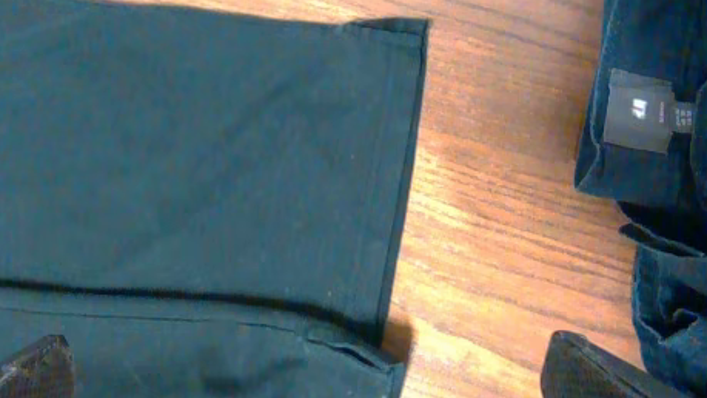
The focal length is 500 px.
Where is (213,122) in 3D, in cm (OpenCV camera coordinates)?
(-8.9, -4.8, 30.9)

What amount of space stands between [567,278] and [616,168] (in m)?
0.068

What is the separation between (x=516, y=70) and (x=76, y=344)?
314mm

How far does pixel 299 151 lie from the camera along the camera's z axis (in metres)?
0.304

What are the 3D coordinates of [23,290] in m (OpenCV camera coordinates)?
(-0.211, 0.059, 0.299)

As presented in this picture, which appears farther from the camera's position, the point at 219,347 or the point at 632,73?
the point at 219,347

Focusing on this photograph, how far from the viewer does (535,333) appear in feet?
0.924

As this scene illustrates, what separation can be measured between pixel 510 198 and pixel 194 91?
8.01 inches

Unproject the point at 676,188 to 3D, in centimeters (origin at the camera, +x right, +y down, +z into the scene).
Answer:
(14.8, -0.5, 24.4)

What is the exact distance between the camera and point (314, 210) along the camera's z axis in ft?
0.977

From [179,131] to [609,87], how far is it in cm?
24.3

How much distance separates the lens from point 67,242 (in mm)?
303

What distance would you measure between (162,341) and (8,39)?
239 millimetres

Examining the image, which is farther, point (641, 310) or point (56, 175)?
point (56, 175)

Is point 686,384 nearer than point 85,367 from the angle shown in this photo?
Yes

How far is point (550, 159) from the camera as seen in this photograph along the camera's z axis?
0.969 feet

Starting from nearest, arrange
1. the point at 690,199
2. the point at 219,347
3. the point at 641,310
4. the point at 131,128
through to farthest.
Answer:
the point at 690,199
the point at 641,310
the point at 219,347
the point at 131,128

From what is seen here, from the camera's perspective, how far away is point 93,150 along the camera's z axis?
1.019 ft

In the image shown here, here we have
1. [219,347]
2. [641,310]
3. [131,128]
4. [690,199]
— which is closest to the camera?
[690,199]

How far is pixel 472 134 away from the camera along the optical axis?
30.0 cm

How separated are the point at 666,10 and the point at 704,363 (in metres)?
0.170

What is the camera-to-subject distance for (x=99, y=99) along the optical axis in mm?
316

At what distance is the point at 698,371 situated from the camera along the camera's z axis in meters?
0.252
